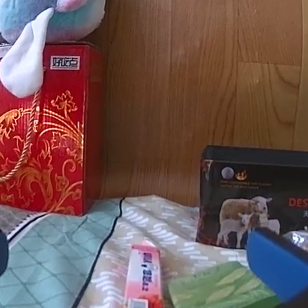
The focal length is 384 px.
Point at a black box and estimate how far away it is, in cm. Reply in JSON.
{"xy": [298, 201], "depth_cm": 32.1}
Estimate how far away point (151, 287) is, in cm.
22.4
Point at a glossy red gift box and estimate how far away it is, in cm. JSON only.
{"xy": [14, 129], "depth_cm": 41.9}
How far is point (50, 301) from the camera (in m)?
0.230
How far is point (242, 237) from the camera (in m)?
0.333
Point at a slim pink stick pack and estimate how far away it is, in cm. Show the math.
Location: (143, 288)
Endpoints: (124, 290), (162, 290)
Span in the image = 162 - 124 = 38 px
Physical span ≈ 2.3 cm
Depth = focal length * physical span / span in the image = 384 * 2.3 / 38 = 23.2 cm
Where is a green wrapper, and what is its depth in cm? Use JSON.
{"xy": [219, 296], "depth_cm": 19.9}
